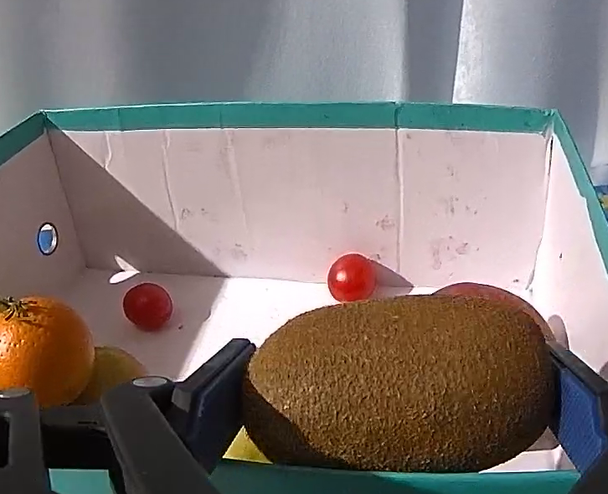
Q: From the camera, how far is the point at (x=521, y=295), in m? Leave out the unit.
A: 0.328
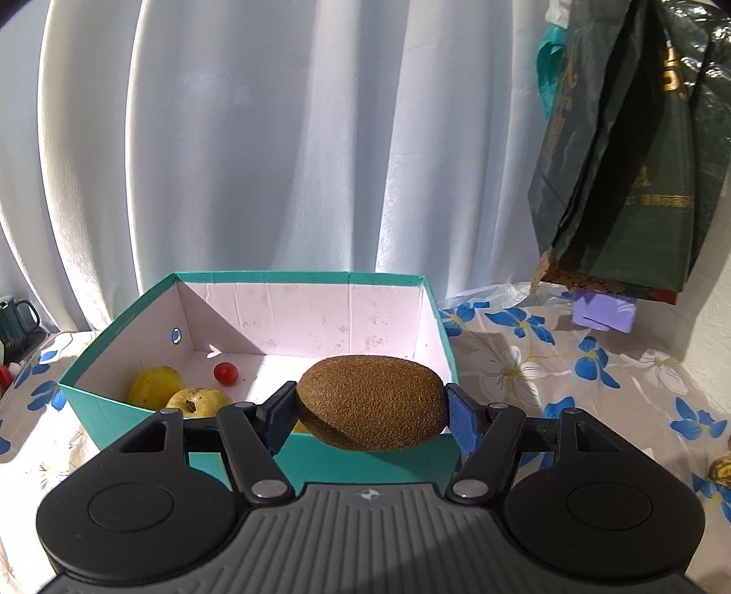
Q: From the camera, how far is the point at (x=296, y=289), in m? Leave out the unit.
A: 0.352
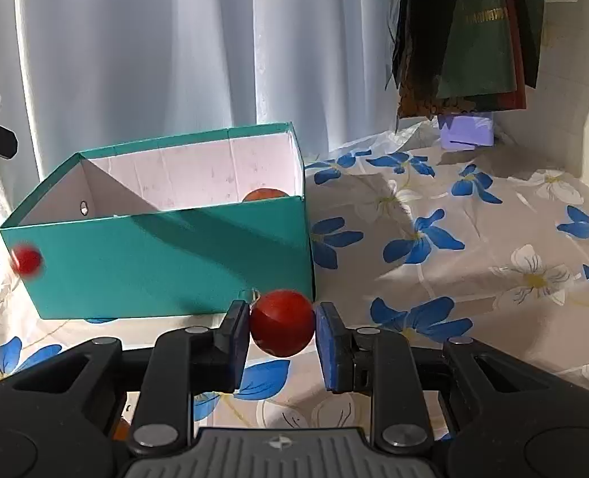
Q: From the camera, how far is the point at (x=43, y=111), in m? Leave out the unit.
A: 0.492
